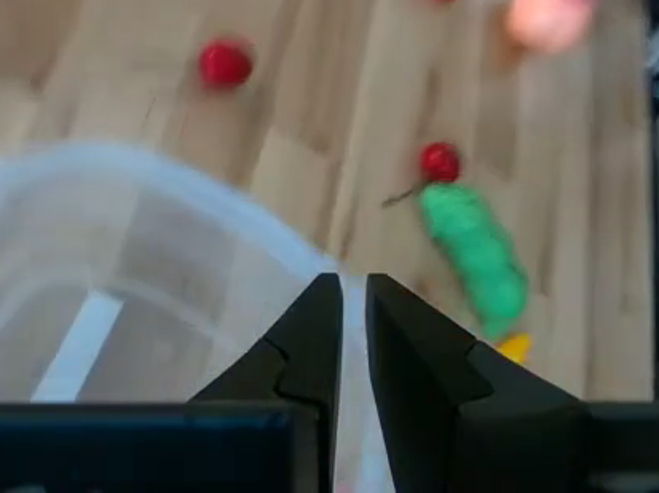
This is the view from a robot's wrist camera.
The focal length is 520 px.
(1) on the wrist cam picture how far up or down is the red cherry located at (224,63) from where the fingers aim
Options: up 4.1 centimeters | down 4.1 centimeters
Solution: up 4.1 centimeters
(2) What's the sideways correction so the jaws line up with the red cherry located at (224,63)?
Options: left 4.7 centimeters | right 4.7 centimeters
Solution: left 4.7 centimeters
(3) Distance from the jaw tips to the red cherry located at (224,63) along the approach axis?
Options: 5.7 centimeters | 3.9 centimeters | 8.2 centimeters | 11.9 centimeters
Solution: 11.9 centimeters
